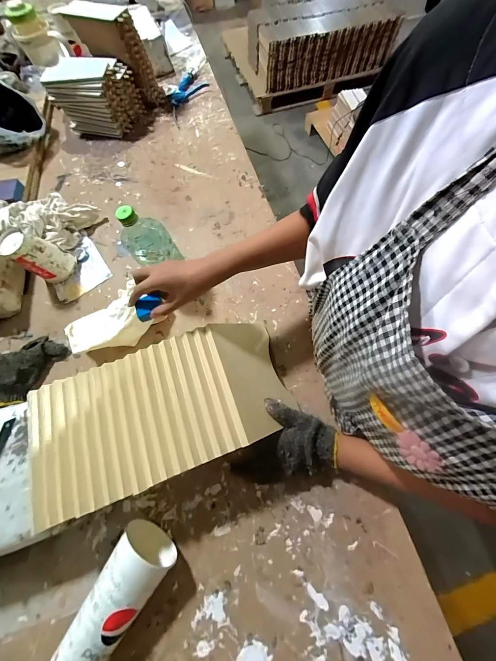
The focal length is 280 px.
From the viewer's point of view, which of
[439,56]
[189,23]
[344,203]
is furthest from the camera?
[189,23]

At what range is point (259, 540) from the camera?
0.483 meters

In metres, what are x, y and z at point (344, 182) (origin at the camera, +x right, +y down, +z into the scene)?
(0.092, -0.142, 0.246)

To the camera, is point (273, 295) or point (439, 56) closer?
point (439, 56)

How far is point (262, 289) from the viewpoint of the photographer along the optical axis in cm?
60.4

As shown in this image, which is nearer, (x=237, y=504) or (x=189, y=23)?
(x=237, y=504)

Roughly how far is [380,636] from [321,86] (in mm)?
2836

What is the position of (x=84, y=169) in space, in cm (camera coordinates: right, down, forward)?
(-48.2, -48.6, 79.5)

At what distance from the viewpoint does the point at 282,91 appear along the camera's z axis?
1921mm

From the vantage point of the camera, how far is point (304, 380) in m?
0.541

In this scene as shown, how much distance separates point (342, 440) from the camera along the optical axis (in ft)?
1.495

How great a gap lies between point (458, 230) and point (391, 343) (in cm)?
9.5

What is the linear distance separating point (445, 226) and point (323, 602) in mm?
535

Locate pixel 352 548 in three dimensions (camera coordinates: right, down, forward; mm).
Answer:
(161, 322, 468)

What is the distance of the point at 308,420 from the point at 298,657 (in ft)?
0.982

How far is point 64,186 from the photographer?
793mm

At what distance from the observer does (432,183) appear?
0.178 m

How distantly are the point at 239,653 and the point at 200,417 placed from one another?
1.033ft

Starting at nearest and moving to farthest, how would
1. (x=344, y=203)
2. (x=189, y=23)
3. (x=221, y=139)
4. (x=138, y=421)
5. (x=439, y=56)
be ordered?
(x=439, y=56) → (x=344, y=203) → (x=138, y=421) → (x=221, y=139) → (x=189, y=23)

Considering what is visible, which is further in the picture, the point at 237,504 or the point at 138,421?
the point at 237,504

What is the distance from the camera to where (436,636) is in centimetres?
43.5

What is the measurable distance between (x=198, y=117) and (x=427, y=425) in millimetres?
1003

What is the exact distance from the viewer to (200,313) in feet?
1.988
